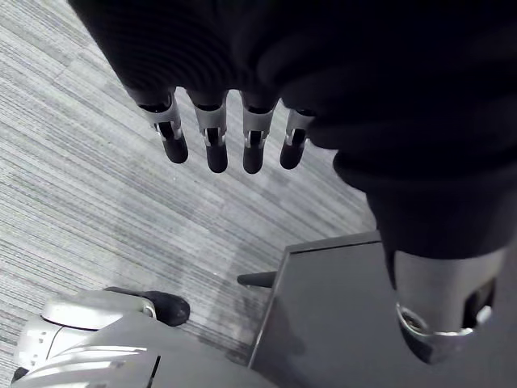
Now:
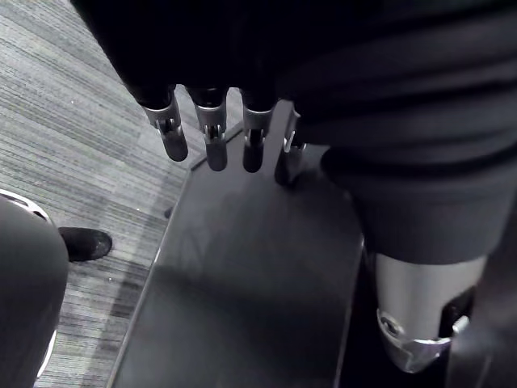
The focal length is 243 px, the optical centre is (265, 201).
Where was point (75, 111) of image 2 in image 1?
[175, 186]
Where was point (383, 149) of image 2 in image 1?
on the gripper
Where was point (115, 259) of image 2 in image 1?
[191, 323]
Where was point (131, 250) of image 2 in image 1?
[205, 314]
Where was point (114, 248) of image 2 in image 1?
[192, 311]
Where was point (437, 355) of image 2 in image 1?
on the gripper
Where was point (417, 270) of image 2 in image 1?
on the gripper
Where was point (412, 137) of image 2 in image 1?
on the gripper
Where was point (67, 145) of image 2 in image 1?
[166, 215]
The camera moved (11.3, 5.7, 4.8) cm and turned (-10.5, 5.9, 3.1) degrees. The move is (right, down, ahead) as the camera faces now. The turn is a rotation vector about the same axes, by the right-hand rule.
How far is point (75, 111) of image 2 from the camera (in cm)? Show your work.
Match in image 1: (175, 186)
Lens distortion: small
Without the rotation = (175, 186) rotated by (10.5, -5.9, -3.1) degrees = (140, 145)
Parallax in x = 140 - 75 = 65 px
Pixels from centre = 140 - 265 = -125 px
Depth = (focal length × move right - pixels from centre × move ahead) / parallax = (243 × 11.3 - (-125) × 4.8) / 65 = (2745.9 - (-600)) / 65 = 3345.9 / 65 = 51.5 cm
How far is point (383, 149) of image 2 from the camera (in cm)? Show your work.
Match in image 1: it moves with the camera, so can't triangulate
Depth ≈ 5.3 cm
